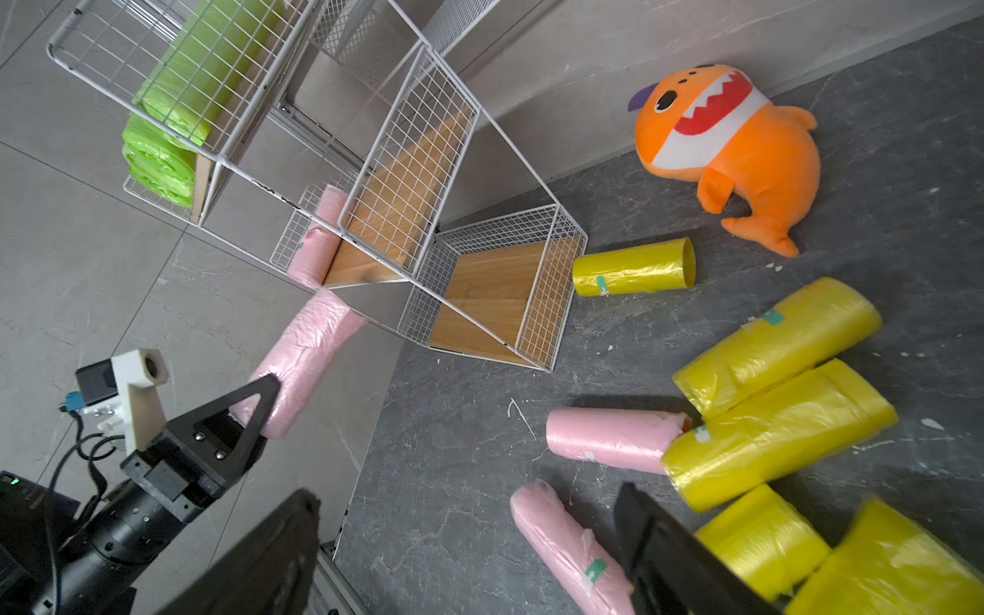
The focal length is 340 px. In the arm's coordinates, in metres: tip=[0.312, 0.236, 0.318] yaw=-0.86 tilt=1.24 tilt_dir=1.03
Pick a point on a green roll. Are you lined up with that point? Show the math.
Green roll: pixel (196, 78)
Spot straight below the gripper: (737, 562)
Offset right in the image ≈ -0.130 m
Offset up in the image ≈ 0.236 m
Image right, in the arm's axes = (cos(yaw), sin(yaw)) = (cos(-0.86), sin(-0.86)) = (0.652, -0.758)
Image up, in the arm's axes = (-sin(yaw), cos(yaw)) = (0.758, 0.652)
Move = offset right × image right + offset up × image up = -0.130 × (0.652, -0.758) + 0.236 × (0.758, 0.652) = (0.094, 0.252) m
Target = tip + move = (0.312, 0.236) + (0.094, 0.252) = (0.406, 0.488) m
Length of the move = √(0.094² + 0.252²) = 0.269 m
Lined up (within 0.02 m)? 0.269 ≥ 0.02, so no
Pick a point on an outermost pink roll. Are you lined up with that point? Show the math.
Outermost pink roll: pixel (569, 549)
Spot straight below the gripper: (737, 562)
Offset right in the image ≈ -0.121 m
Offset up in the image ≈ 0.011 m
Image right, in the arm's axes = (cos(yaw), sin(yaw)) = (cos(-0.86), sin(-0.86)) = (0.652, -0.758)
Image up, in the arm's axes = (-sin(yaw), cos(yaw)) = (0.758, 0.652)
Move = offset right × image right + offset up × image up = -0.121 × (0.652, -0.758) + 0.011 × (0.758, 0.652) = (-0.071, 0.099) m
Target = tip + move = (0.312, 0.236) + (-0.071, 0.099) = (0.241, 0.335) m
Length of the move = √((-0.071)² + 0.099²) = 0.122 m
Lined up (within 0.02 m)? 0.122 ≥ 0.02, so no
